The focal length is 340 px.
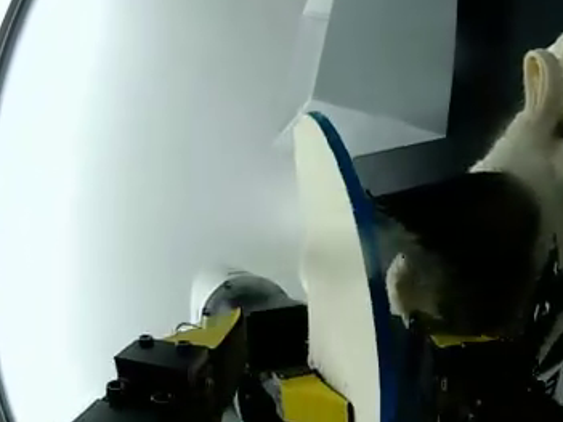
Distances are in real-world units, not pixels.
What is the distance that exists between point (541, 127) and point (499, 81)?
0.555ft

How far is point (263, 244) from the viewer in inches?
63.96

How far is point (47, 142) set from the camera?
1.489m

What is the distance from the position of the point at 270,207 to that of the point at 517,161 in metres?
1.508

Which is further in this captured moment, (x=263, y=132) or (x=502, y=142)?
(x=263, y=132)

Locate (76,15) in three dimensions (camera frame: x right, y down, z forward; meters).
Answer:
(-1.193, -1.045, 1.397)

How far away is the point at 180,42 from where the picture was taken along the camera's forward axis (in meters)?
1.450

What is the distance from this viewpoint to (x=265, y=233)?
1.618 metres

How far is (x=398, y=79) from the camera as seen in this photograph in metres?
0.290

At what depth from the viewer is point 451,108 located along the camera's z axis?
0.967ft

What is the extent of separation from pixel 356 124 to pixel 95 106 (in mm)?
1611

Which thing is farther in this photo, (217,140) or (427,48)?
(217,140)

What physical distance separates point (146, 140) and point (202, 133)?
28.6 cm

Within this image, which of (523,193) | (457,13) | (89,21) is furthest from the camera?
(89,21)

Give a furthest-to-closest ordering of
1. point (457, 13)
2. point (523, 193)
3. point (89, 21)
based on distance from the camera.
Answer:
point (89, 21) → point (457, 13) → point (523, 193)

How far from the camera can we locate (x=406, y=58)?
11.35 inches

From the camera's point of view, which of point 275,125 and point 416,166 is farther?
point 275,125

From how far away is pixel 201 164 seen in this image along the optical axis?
1.553 m

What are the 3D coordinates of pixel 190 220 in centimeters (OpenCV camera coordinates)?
(-43.8, 4.7, 158.2)

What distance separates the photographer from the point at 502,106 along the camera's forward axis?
0.721ft

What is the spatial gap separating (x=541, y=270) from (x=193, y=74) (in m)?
1.622

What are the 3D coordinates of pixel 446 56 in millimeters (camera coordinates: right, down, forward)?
(166, -159, 293)

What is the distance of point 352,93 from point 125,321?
64.36 inches
